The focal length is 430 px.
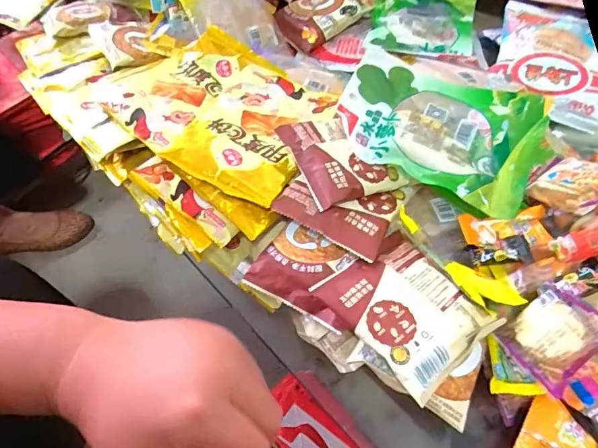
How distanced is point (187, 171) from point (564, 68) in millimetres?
370

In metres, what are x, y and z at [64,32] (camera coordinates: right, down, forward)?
(-0.281, -0.229, 0.520)

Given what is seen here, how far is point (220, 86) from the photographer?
424 millimetres

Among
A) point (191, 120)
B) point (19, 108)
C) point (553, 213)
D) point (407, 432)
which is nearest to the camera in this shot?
point (553, 213)

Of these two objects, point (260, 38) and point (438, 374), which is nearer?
point (438, 374)

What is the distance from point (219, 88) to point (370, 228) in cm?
20.8

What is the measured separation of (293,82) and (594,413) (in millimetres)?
358

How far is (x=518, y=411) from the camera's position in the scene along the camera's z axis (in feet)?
0.986

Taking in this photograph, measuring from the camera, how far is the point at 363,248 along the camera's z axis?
325 millimetres

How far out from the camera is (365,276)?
0.314 m

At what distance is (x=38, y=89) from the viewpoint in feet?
1.546

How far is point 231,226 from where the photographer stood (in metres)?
0.348

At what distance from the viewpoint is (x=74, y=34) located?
1.706ft

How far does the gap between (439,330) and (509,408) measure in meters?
0.080

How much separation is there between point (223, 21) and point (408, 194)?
28.4cm

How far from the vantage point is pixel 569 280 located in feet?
1.001

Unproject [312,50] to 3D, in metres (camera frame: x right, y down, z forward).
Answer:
(0.015, -0.201, 0.509)

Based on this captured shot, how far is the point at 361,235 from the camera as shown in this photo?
329mm

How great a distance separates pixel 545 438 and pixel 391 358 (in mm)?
113

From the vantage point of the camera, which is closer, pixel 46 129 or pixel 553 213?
pixel 553 213

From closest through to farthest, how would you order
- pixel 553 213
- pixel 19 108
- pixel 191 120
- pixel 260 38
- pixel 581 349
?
pixel 581 349 < pixel 553 213 < pixel 191 120 < pixel 260 38 < pixel 19 108

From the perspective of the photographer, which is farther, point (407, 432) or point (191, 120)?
point (407, 432)

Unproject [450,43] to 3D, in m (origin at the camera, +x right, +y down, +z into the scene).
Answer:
(0.170, -0.202, 0.496)
